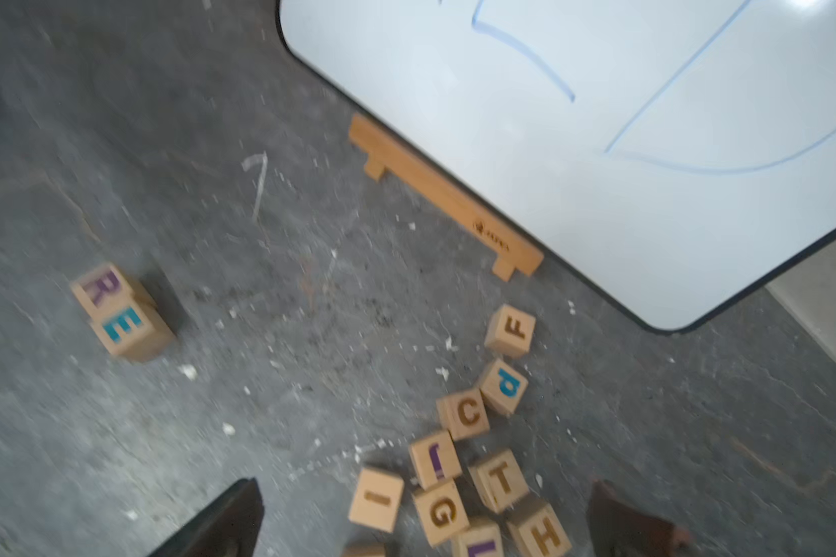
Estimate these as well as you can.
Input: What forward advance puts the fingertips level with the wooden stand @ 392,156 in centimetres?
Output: 23.9 centimetres
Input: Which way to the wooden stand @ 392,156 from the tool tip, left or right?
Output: left
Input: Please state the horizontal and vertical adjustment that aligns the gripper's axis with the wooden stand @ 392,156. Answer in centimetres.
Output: left: 3.4 centimetres, then up: 6.4 centimetres
